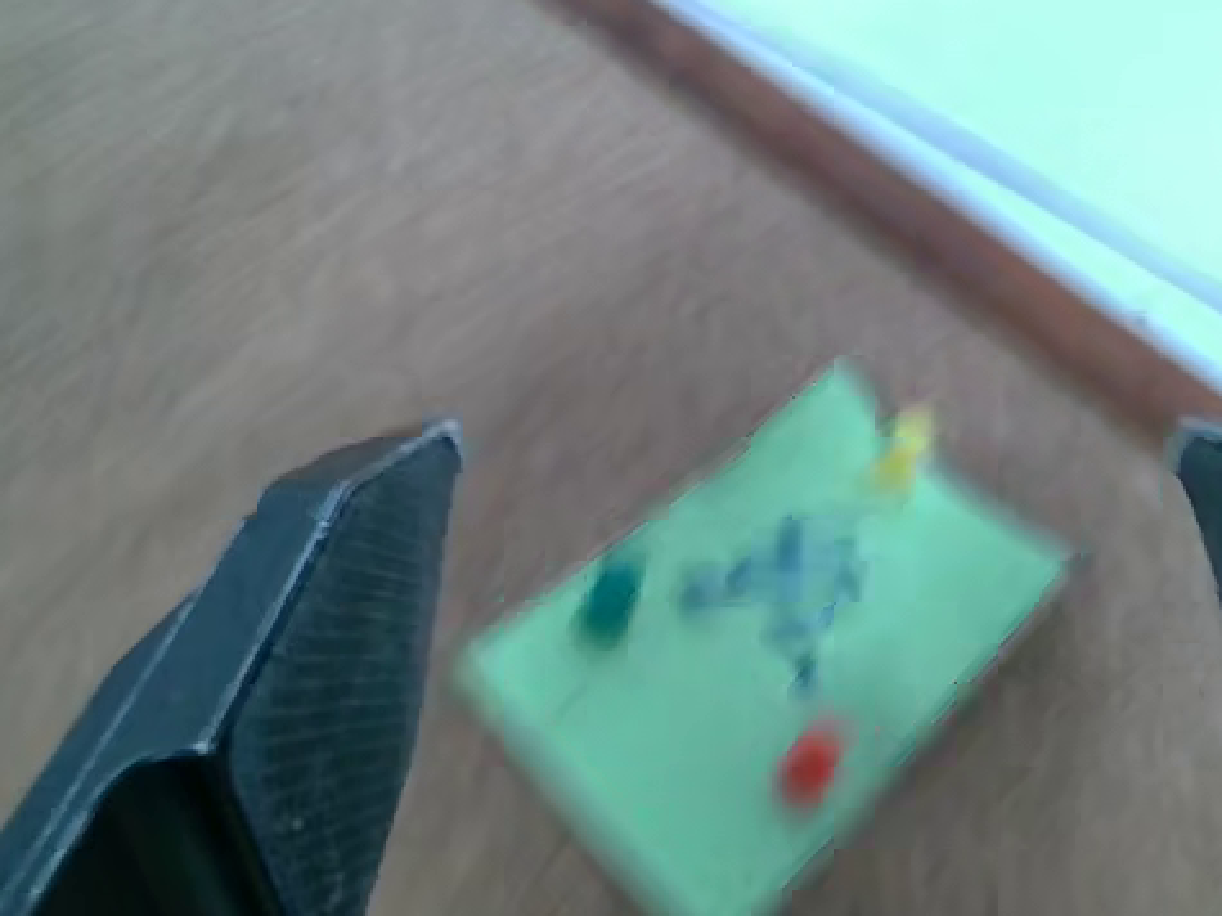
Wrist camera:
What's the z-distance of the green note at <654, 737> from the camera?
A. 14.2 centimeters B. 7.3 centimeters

A

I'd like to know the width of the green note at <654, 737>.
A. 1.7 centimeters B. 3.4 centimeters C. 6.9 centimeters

C

